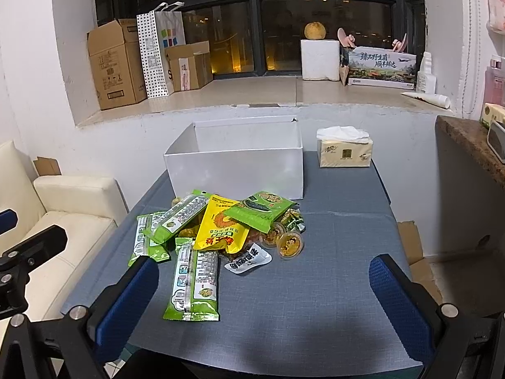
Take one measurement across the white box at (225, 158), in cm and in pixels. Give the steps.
Actual span ≈ 28.2 cm
Edge pixels: (164, 159), (302, 157)
Span in the image = √((302 − 164)² + (159 − 157)²) = 138 px
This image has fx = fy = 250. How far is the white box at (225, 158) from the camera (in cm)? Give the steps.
Distance = focal length × actual span ÷ span in the image = 250 × 28.2 ÷ 138 = 51.1 cm
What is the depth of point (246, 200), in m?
0.44
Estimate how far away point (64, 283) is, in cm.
63.4
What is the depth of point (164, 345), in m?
0.28
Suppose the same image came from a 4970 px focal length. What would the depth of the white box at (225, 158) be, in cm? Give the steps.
Distance = focal length × actual span ÷ span in the image = 4970 × 28.2 ÷ 138 = 1015.6 cm
